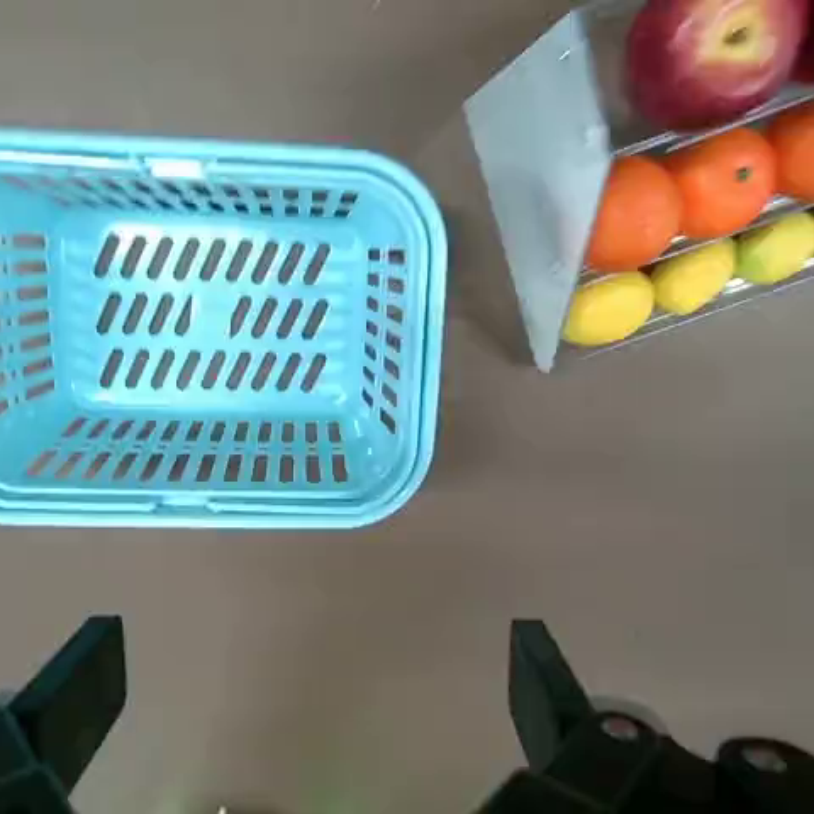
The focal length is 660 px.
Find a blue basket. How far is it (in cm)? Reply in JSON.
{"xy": [155, 331], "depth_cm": 56.5}
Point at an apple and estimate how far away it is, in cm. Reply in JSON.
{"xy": [709, 60], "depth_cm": 30.9}
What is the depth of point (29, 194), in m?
0.448
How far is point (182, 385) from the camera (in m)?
0.578
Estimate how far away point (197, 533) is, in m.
0.614
